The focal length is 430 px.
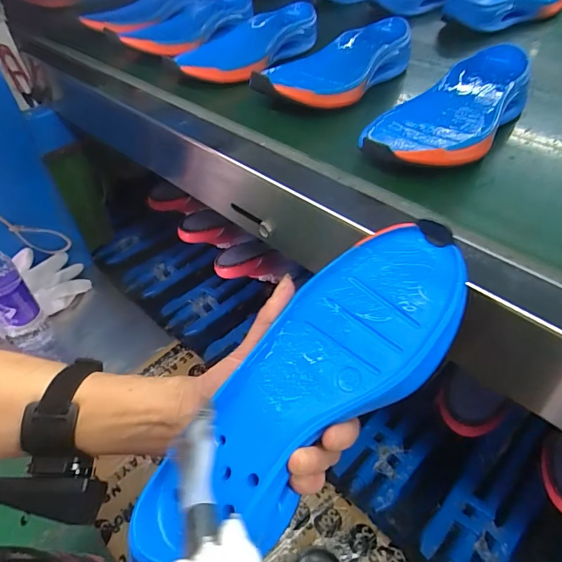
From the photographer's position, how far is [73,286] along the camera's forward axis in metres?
0.784

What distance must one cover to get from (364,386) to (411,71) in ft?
1.470

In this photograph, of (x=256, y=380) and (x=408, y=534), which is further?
(x=408, y=534)

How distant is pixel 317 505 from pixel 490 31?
26.77 inches

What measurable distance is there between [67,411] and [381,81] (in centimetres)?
46.8

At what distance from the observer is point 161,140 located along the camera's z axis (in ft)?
1.542

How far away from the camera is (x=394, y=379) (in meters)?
0.242

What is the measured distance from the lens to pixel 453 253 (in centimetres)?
24.6

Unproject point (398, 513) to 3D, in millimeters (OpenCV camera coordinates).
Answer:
(202, 400, 732)

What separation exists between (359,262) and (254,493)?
0.152m

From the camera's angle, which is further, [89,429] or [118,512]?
[118,512]

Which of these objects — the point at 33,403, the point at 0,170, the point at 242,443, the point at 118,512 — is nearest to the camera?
the point at 242,443

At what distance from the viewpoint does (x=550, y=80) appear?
0.540 m

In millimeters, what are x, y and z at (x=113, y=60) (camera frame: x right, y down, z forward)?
(-237, -312, 602)

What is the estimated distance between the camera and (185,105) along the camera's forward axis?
1.580ft

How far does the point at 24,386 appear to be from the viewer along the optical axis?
0.303 metres

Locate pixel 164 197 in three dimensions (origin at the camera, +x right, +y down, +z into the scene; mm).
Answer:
(-243, -175, 887)

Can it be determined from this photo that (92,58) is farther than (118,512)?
Yes

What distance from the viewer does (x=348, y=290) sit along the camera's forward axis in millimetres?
278

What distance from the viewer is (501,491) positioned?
556mm

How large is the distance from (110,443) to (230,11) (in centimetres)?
61.1

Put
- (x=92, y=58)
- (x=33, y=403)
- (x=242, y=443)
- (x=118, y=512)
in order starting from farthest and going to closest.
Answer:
(x=92, y=58) → (x=118, y=512) → (x=33, y=403) → (x=242, y=443)

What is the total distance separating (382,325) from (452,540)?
0.435 meters
